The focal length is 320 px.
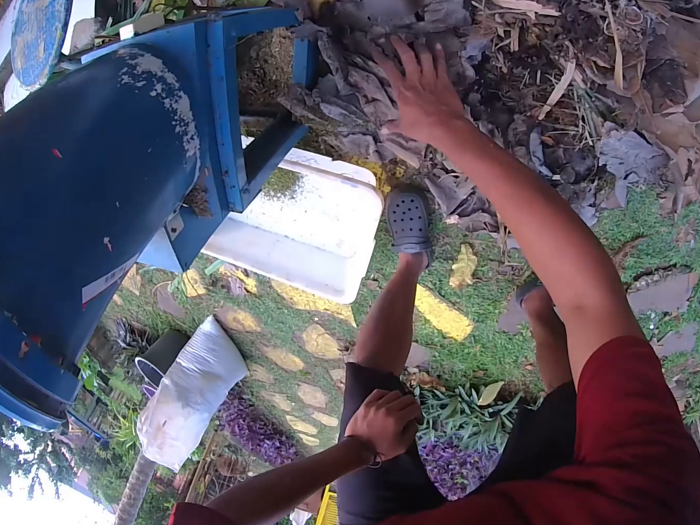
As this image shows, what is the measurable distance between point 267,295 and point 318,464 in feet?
3.222

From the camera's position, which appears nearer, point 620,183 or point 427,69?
point 427,69

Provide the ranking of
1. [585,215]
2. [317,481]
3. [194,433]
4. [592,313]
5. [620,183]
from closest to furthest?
[592,313]
[317,481]
[620,183]
[585,215]
[194,433]

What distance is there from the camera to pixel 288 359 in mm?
1654

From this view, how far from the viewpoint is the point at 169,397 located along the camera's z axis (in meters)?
1.334

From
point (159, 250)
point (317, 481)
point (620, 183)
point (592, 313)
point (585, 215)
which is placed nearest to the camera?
point (592, 313)

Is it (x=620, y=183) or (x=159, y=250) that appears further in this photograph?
(x=620, y=183)

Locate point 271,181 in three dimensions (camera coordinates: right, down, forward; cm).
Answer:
(-23.5, -24.3, 92.0)

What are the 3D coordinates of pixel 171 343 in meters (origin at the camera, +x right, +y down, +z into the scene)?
(-1.165, 0.489, 1.788)

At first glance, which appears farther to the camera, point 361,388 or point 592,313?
point 361,388

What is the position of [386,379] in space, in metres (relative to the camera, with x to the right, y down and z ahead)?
(0.064, 0.208, 0.543)

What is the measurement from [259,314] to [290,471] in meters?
1.134

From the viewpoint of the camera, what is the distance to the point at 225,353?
5.357 ft

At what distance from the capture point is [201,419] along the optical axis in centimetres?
135.9

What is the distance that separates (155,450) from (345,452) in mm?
1344

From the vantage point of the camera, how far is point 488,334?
1.092 metres

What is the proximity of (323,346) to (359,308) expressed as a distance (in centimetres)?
37.3

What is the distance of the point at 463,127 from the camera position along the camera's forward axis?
348 mm

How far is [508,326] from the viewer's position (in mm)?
1019

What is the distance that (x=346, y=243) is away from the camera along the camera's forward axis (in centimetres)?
102.7

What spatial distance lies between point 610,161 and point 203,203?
0.754 metres

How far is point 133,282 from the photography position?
1.587 m

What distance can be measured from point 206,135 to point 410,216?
557 millimetres
